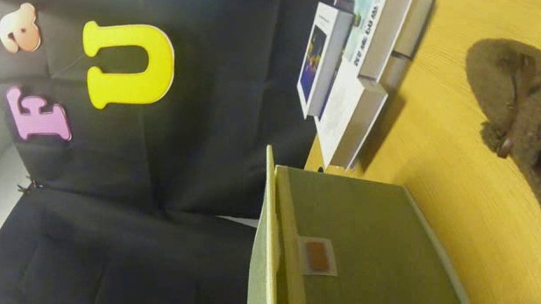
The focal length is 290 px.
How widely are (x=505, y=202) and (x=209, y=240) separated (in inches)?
37.41

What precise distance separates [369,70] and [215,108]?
56.9 centimetres

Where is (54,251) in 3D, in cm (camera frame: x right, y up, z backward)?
(-80.1, -36.9, -77.9)

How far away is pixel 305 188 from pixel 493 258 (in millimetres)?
195

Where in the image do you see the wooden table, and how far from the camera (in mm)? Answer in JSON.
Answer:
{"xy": [458, 173], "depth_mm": 245}

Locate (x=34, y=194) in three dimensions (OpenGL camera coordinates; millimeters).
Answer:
(-1084, -147, -988)

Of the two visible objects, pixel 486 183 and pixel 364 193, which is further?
pixel 364 193

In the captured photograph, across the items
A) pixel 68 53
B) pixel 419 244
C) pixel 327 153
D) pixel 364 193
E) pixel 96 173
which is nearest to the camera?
pixel 419 244

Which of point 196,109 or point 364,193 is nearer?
point 364,193

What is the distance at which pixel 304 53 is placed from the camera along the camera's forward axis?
729 millimetres

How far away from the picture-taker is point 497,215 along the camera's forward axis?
18.2 centimetres

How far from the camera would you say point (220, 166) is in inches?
38.79

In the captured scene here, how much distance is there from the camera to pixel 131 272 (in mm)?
795

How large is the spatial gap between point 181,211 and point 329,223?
0.956 metres

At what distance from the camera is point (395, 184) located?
1.087 feet

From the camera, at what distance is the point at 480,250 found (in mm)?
190

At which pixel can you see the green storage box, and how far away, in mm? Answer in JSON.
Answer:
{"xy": [380, 295], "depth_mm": 174}

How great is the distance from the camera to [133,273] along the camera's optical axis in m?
0.792

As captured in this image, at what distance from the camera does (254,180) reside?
39.99 inches
